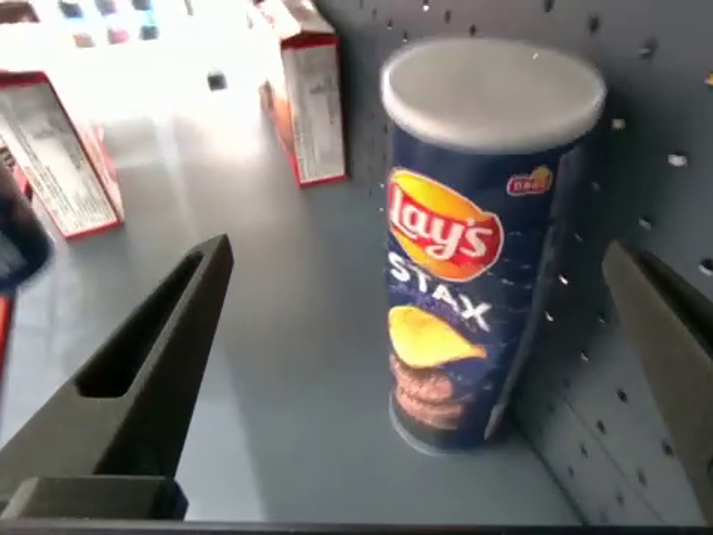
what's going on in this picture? a gripper is reaching toward a blue can of lay's stax on a grey shelf, with some red and white boxes farther back.
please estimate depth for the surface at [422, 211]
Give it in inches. 6.7 inches
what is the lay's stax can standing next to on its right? a grey panel with holes
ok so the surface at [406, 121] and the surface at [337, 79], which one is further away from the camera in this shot The surface at [337, 79]
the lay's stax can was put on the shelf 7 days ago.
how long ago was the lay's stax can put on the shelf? 7 days ago
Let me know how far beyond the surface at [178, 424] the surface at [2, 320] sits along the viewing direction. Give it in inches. 10.6 inches
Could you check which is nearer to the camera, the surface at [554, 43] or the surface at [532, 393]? The surface at [554, 43]
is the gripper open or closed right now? it's open, with its two jaws spread wide apart.
